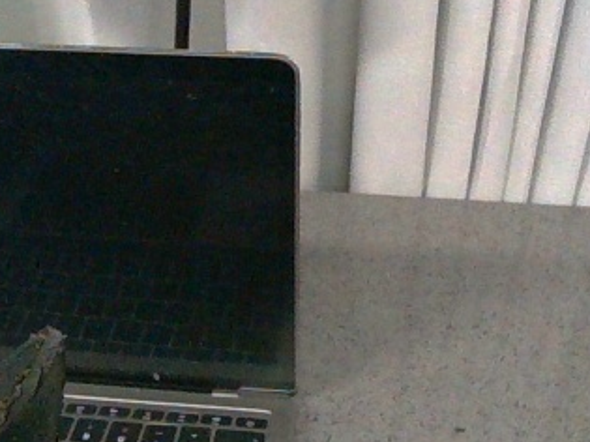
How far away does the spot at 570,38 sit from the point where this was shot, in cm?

Its depth is about 53.3 centimeters.

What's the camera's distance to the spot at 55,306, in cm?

It's about 40.6 centimeters away.

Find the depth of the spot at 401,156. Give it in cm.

Maybe 60.6 centimeters.

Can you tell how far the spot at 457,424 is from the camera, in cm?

Somewhere near 42.6 centimeters.

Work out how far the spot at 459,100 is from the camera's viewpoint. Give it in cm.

56.7 centimeters, roughly.

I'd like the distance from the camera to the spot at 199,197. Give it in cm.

That's 34.9 centimeters.

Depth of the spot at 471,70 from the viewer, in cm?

Close to 54.9 centimeters.

